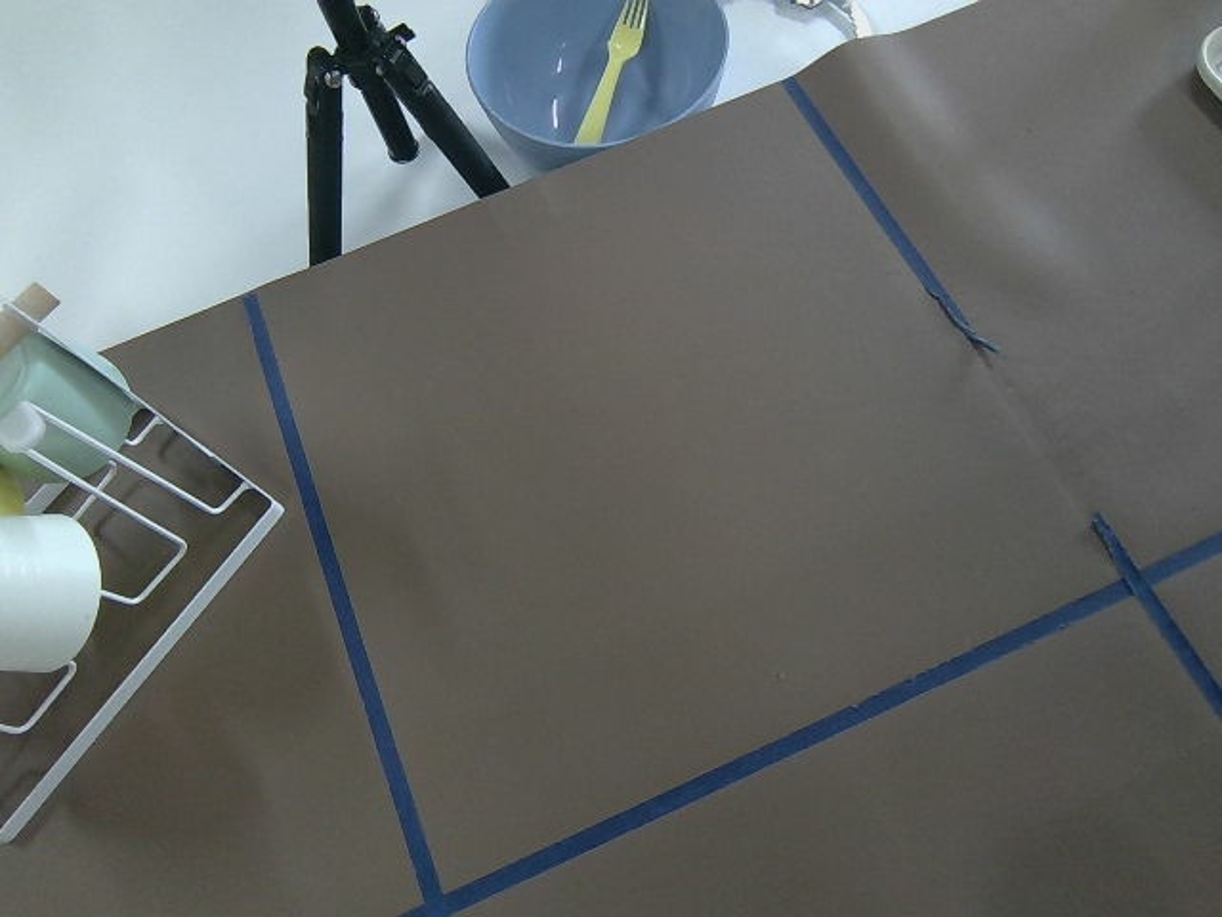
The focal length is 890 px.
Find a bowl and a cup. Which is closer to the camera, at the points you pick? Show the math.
Bowl: at (537, 52), depth ≈ 70.5 cm
Cup: at (48, 554), depth ≈ 40.6 cm
Comparison: 40.6 < 70.5
Closer to the camera: cup
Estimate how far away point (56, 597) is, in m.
0.40
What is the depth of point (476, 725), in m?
0.47
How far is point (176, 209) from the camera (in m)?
0.75
